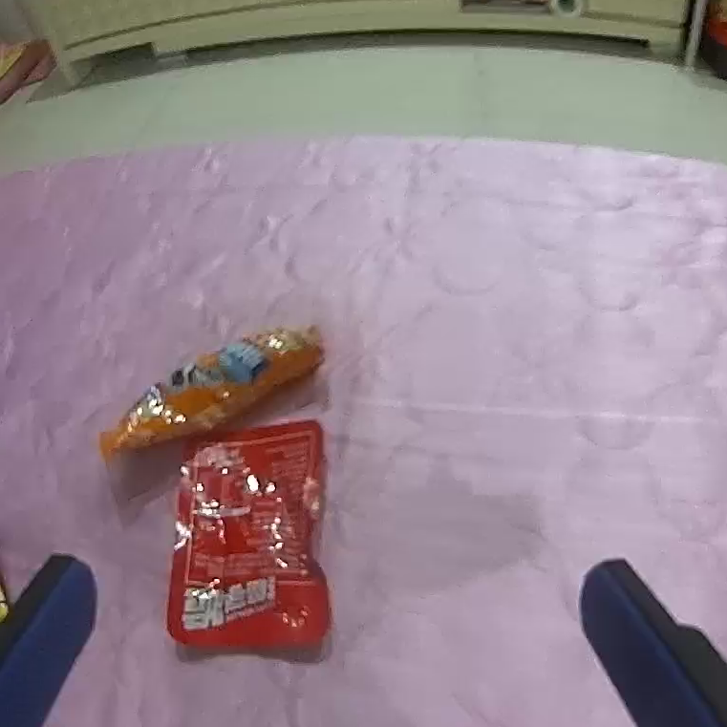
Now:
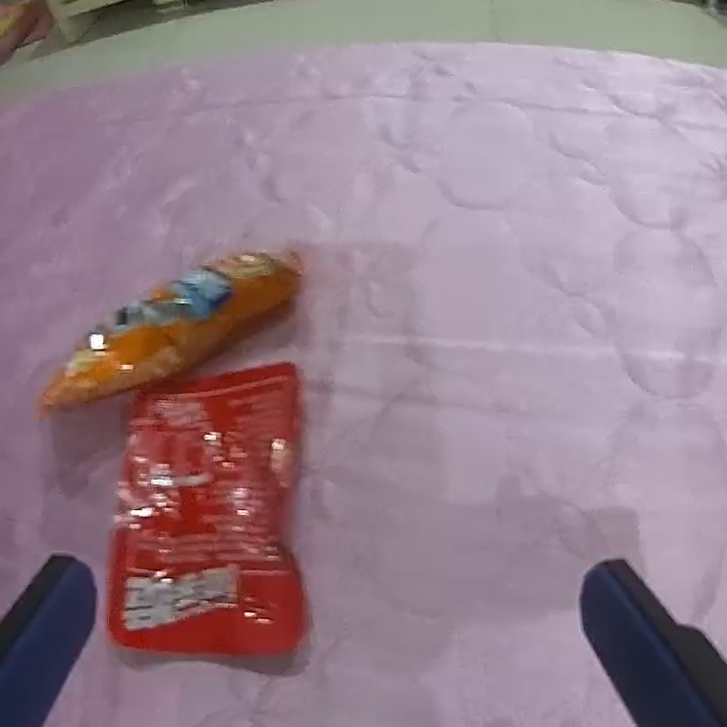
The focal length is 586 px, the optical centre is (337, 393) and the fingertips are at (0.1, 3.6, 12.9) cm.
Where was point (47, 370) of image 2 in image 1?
[101, 418]
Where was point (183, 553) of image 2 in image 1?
[230, 569]
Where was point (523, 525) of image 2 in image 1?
[496, 547]
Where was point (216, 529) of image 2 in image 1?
[257, 550]
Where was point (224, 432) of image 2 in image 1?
[261, 474]
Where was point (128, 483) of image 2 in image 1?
[182, 514]
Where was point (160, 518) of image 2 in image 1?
[210, 541]
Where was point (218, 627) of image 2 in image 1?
[259, 627]
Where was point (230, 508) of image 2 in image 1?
[268, 533]
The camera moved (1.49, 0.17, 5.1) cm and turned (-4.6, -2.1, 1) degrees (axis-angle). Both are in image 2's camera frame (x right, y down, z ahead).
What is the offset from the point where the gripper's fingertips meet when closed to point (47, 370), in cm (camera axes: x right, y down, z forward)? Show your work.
In image 1: (101, 418)
Lens distortion: too large to triangulate
Depth by eye ≈ 21.9 cm
Right of the camera ≈ -11.9 cm
Down from the camera ≈ -1.0 cm
Offset = (right, down, depth) − fingertips = (-11.9, -1.0, 21.9) − (0.1, 3.6, 12.9) = (-12.0, -4.6, 9.0) cm
Between the fingers? no
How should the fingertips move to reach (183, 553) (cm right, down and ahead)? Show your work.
In image 1: (230, 569)
Lens distortion: small
Without the rotation = (230, 569) rotated by (4.6, 2.1, -1) degrees = (257, 520)
Shift in x = 257 − 183 = 74 px
Pixels from centre = 257 − 337 = -80 px
Depth = (focal length × move right − pixels from centre × move ahead) ÷ shift = (586 × 1.49 − (-80) × 5.1) ÷ 74 = (873.14 − (-408)) ÷ 74 = 1281.14 ÷ 74 = 17.3 cm
Right of the camera ≈ -4.8 cm
Down from the camera ≈ 5.0 cm
Offset = (right, down, depth) − fingertips = (-4.8, 5.0, 17.3) − (0.1, 3.6, 12.9) = (-4.9, 1.4, 4.4) cm
Between the fingers? no
